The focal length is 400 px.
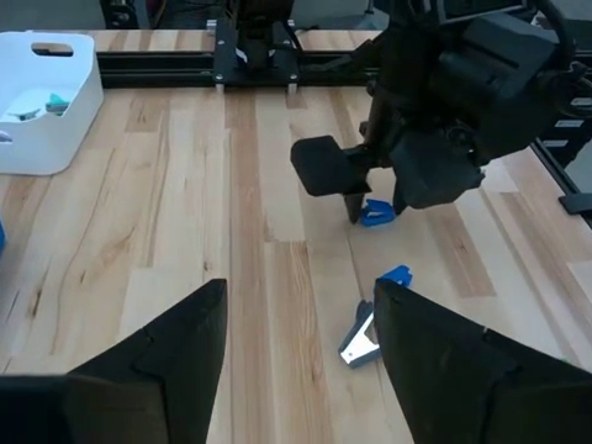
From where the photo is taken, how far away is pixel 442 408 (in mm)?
75

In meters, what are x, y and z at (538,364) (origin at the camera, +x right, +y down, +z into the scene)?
(0.038, 0.022, 0.065)

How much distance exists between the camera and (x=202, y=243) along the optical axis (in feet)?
1.33

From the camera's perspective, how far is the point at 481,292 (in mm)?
395

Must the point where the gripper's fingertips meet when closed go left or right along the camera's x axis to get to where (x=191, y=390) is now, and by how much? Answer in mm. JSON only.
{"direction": "left", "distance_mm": 21}

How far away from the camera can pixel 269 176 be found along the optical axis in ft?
1.56

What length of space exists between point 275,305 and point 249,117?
0.949ft

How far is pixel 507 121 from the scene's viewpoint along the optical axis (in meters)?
0.26

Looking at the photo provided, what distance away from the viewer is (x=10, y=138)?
0.40 meters

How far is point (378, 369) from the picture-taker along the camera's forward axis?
0.34 metres

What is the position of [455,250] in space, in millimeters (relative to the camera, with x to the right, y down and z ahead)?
(165, 30, 427)

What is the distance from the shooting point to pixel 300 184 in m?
0.47

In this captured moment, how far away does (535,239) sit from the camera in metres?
0.45

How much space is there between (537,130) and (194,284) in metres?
0.30

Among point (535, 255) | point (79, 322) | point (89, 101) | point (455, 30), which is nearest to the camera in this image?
point (455, 30)

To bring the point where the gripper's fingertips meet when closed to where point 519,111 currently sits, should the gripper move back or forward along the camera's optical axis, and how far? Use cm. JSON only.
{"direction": "forward", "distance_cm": 14.1}

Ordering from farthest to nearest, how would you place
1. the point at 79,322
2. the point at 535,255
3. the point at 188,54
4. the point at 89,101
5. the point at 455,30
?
the point at 188,54
the point at 89,101
the point at 535,255
the point at 79,322
the point at 455,30

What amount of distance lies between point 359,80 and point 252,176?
260mm

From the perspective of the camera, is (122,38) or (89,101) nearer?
(89,101)

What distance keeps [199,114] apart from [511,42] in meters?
0.40

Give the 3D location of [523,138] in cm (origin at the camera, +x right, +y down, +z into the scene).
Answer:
(14.6, -5.4, 26.8)

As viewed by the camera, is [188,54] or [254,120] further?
[188,54]

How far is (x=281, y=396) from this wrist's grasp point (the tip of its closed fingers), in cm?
23.7

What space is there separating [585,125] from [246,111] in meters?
0.58

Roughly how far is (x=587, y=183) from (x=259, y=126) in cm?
182.6

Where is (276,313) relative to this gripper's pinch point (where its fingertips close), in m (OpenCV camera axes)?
(-0.020, 0.063, 0.251)

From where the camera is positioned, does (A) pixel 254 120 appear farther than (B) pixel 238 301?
Yes
